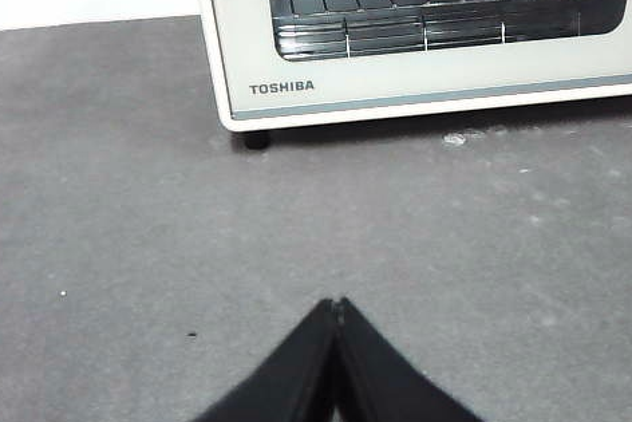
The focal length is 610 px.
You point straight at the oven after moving 0.08 meters right and 0.04 meters up.
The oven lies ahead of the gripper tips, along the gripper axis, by 0.29 meters.
